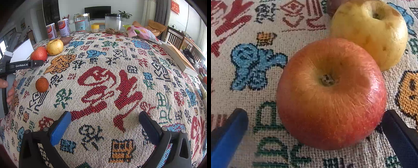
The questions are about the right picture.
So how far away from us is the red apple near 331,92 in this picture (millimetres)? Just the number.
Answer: 75
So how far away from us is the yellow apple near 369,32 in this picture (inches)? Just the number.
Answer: 4.1
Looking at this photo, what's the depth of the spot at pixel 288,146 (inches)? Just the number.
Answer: 4.4
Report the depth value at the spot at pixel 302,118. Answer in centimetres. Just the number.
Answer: 7.6
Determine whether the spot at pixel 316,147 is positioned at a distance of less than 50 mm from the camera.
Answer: no
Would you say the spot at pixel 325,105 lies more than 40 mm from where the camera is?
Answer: yes
